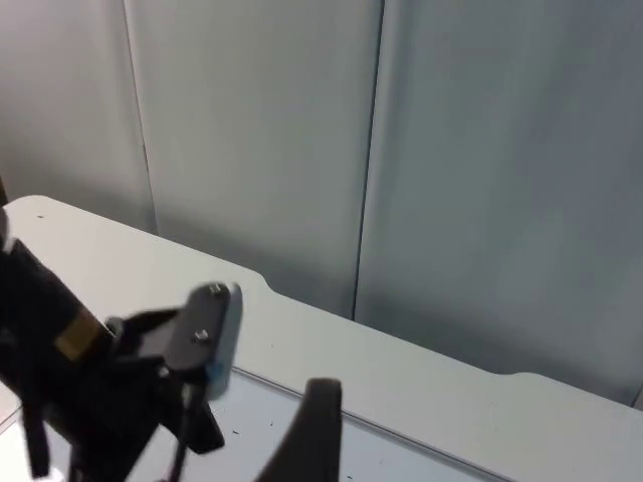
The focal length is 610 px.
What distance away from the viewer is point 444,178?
748 mm

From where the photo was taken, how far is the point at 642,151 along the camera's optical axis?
627 millimetres

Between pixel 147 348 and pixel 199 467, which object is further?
pixel 199 467

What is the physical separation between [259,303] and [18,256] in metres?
0.624

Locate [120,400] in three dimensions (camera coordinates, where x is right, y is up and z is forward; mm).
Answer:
(-107, -75, 328)

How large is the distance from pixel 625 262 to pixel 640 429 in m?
0.215

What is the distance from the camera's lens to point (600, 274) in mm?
724

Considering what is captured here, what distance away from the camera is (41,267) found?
29.5 cm

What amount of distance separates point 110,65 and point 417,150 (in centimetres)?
48.9

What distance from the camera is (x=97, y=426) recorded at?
325mm

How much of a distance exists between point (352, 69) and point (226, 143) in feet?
0.806

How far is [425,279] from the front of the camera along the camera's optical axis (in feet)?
2.783

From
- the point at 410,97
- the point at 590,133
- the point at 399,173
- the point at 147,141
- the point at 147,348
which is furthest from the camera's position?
the point at 147,141

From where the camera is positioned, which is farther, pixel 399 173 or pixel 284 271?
pixel 284 271

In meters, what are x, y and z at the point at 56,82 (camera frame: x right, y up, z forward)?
(-0.423, 0.283, 0.993)

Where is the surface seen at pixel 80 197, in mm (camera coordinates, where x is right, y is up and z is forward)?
(-440, 113, 1132)

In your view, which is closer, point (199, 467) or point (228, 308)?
point (228, 308)

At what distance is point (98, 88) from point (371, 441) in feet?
2.196

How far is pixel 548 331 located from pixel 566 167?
23.7 cm

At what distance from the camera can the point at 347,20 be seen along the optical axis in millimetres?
697

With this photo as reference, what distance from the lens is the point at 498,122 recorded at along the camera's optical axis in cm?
67.7

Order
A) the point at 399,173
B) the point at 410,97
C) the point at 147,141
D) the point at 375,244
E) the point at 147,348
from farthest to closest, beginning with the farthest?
1. the point at 147,141
2. the point at 375,244
3. the point at 399,173
4. the point at 410,97
5. the point at 147,348

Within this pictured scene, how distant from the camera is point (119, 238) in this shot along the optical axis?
3.308 ft
